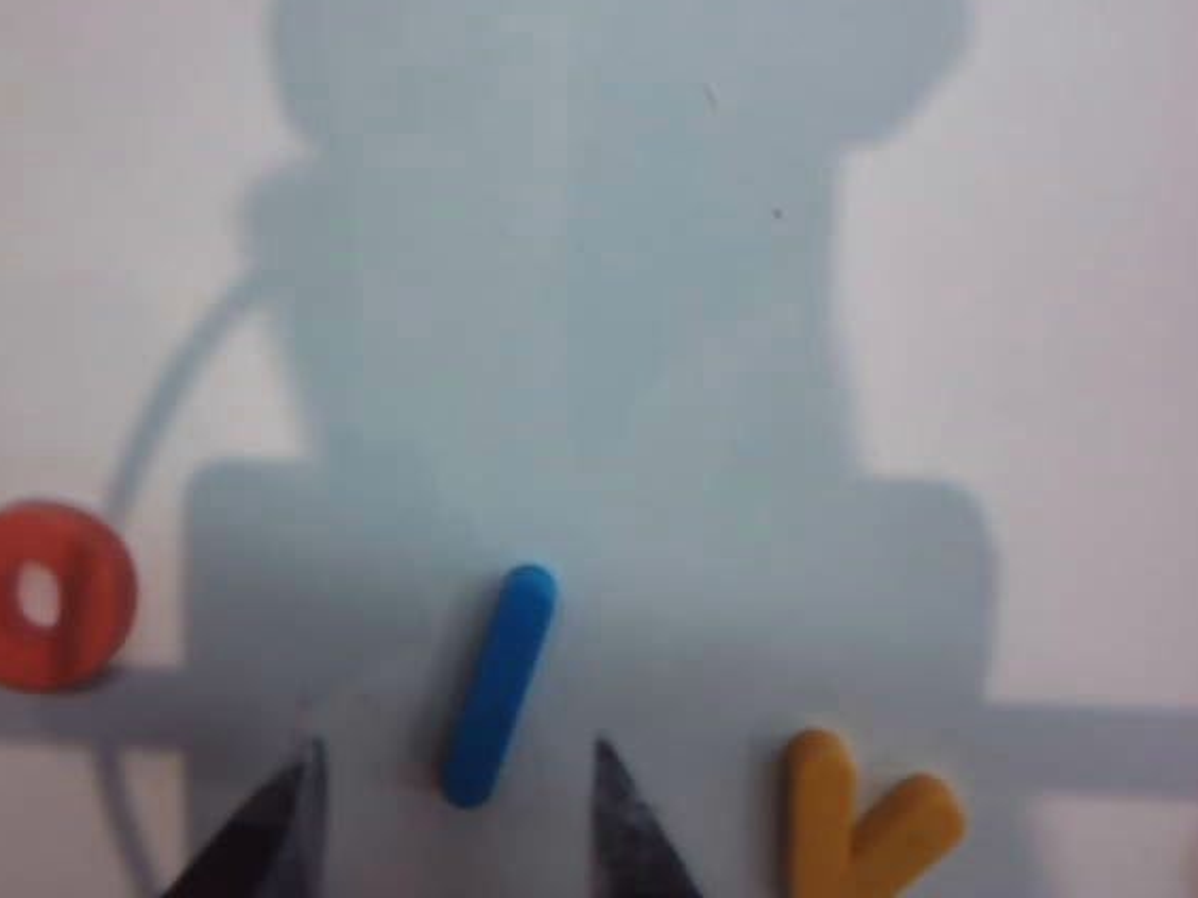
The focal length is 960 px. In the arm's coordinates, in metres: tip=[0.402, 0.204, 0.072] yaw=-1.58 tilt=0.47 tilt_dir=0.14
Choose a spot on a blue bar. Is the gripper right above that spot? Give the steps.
Blue bar: at (495, 682)
Where the gripper would land: (491, 667)
Offset right in the image ~ 0.001 m
Offset up in the image ~ -0.002 m
Image right, in the arm's axes = (cos(yaw), sin(yaw)) = (cos(-1.58), sin(-1.58)) = (-0.009, -1.000)
Image up, in the arm's axes = (-sin(yaw), cos(yaw)) = (1.000, -0.009)
Move = offset right * image right + offset up * image up = 0.001 * (-0.009, -1.000) + (-0.002) * (1.000, -0.009) = (-0.002, -0.001) m
Goal = tip + move = (0.402, 0.204) + (-0.002, -0.001) = (0.400, 0.203) m
Distance to move = sqrt((-0.002)**2 + (-0.001)**2) = 0.002 m
Lined up (within 0.02 m)? 0.002 < 0.02, so yes
